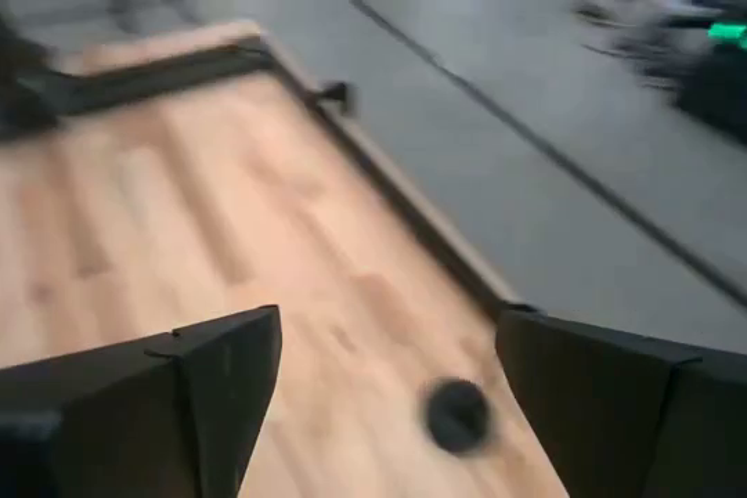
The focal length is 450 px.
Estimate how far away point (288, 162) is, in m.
0.608
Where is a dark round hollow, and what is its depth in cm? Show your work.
Pixel: (457, 408)
Endpoints: (457, 379), (457, 454)
Apparent size = 454 - 379 = 75 px
Physical size ≈ 6.4 cm
Depth = focal length * physical size / apparent size = 450 * 6.4 / 75 = 38.4 cm
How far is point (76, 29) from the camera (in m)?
2.366
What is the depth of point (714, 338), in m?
1.509
